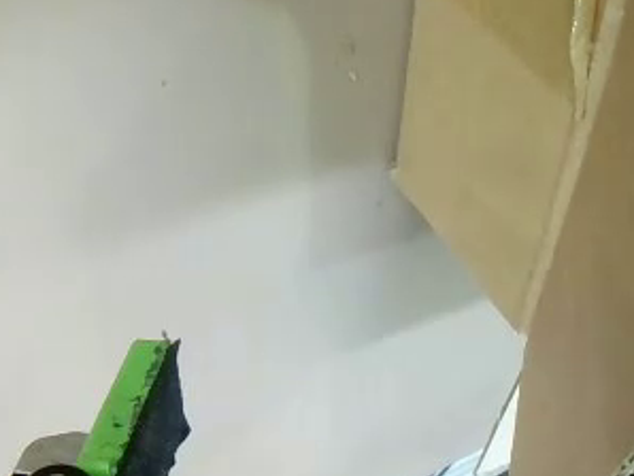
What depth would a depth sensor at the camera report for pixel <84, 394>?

359 mm.

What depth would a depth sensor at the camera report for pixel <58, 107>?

253 mm.

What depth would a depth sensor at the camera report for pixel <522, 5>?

220 mm.

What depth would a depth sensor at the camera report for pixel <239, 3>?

256 mm.

